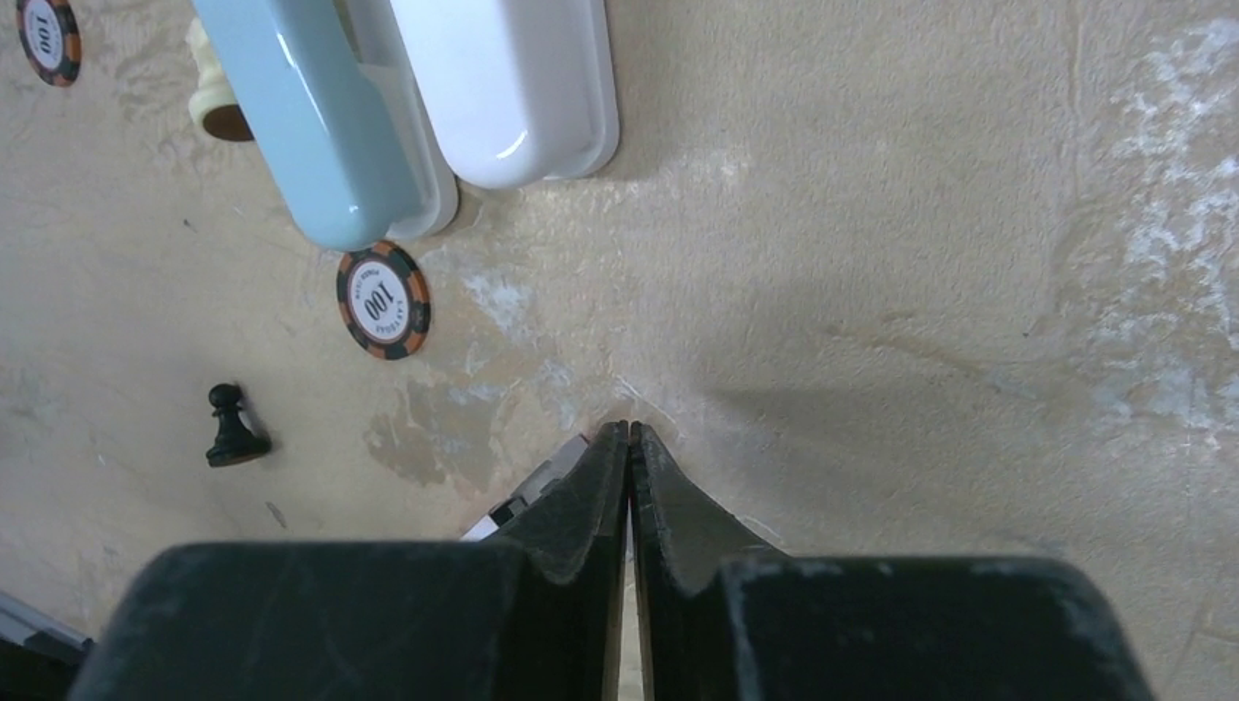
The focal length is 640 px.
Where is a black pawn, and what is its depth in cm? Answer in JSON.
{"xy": [238, 446], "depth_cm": 24.9}
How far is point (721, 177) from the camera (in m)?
0.149
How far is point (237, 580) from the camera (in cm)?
3.8
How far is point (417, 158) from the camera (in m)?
0.167
